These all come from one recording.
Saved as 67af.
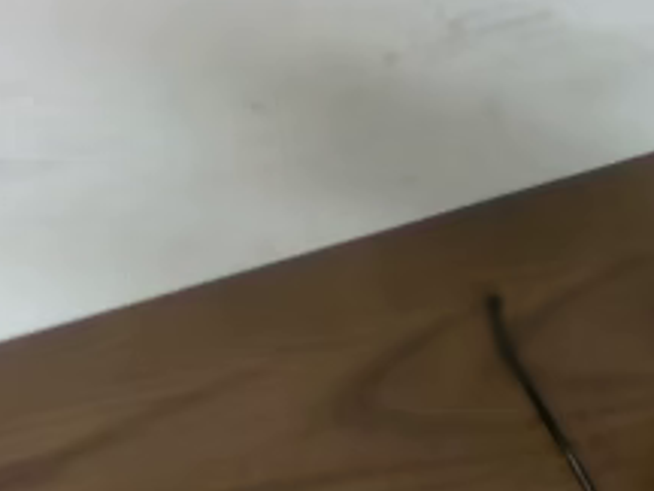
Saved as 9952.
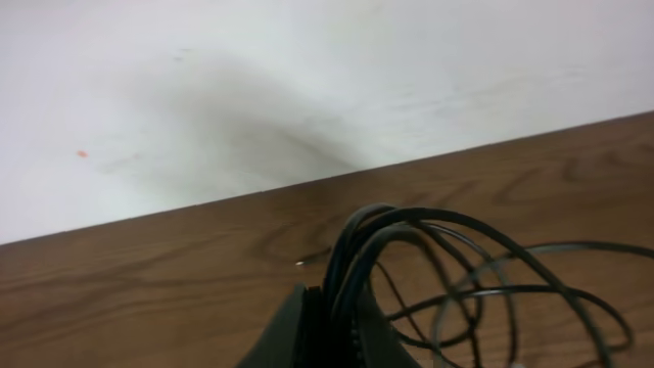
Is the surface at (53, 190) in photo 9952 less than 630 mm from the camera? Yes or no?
yes
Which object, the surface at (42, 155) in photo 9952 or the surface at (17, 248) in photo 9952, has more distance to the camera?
the surface at (17, 248) in photo 9952
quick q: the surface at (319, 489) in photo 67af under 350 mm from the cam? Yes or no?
no
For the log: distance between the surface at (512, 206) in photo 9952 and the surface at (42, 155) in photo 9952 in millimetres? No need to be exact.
657 mm
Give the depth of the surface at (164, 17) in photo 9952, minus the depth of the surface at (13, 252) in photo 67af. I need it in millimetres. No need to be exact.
-277 mm
